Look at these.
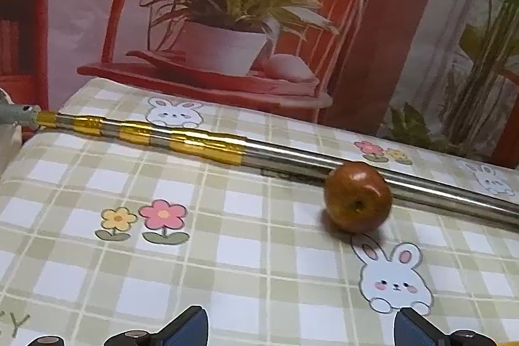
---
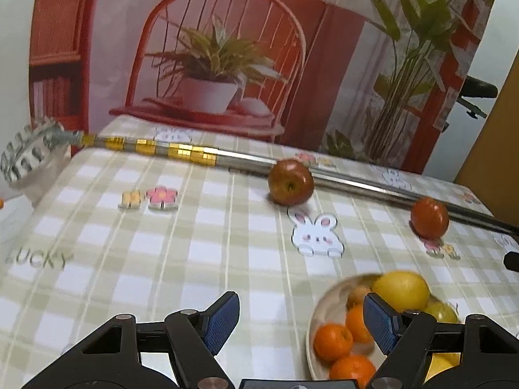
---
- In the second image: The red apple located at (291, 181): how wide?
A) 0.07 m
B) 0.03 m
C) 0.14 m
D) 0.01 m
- A
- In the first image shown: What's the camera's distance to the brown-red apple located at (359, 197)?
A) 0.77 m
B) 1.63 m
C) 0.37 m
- C
